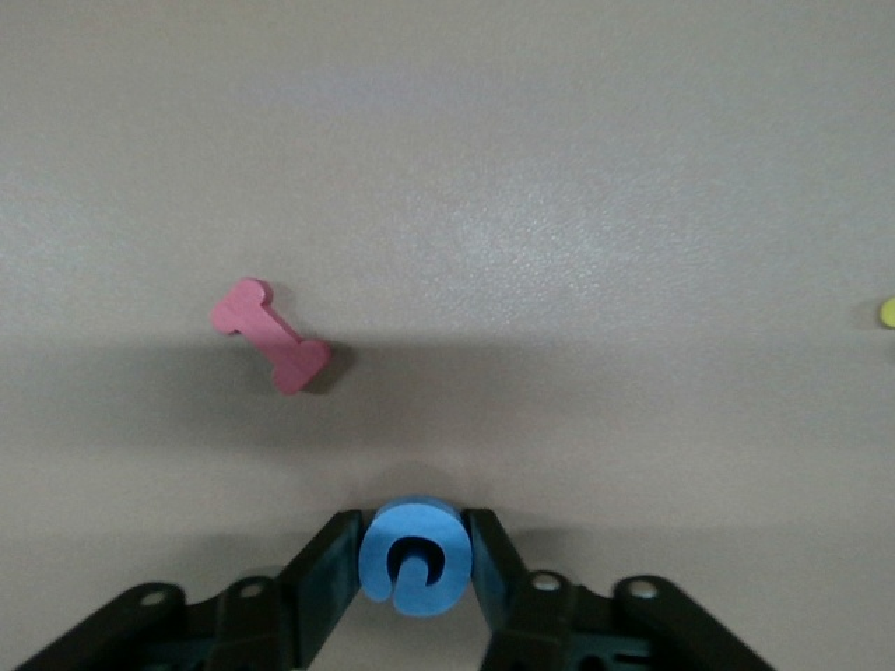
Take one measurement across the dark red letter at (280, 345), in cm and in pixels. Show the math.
Actual size ≈ 3.1 cm
Endpoints: (228, 293), (313, 378)
Size in pixels = √((313 − 228)² + (378 − 293)²) = 120 px
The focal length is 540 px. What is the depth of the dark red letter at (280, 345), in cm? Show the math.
Distance from the camera = focal length × actual size / size in pixels = 540 × 3.1 / 120 = 13.9 cm
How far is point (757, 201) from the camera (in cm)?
14.5
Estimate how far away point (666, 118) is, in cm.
14.4
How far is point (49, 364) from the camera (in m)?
0.14
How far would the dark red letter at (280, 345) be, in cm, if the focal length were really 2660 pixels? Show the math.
Distance from the camera = focal length × actual size / size in pixels = 2660 × 3.1 / 120 = 68.7 cm
